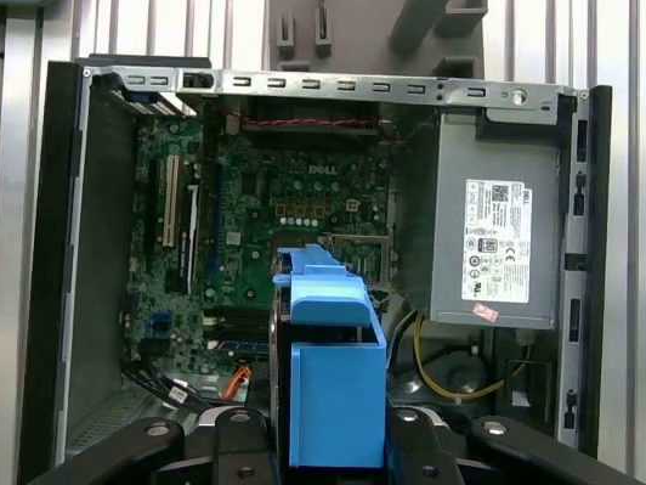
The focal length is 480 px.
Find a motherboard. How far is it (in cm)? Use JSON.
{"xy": [220, 206], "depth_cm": 46.1}
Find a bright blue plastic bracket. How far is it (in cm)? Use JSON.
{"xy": [339, 378], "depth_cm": 10.9}
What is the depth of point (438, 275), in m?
0.311
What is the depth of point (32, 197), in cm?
49.2
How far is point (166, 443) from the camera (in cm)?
10.2
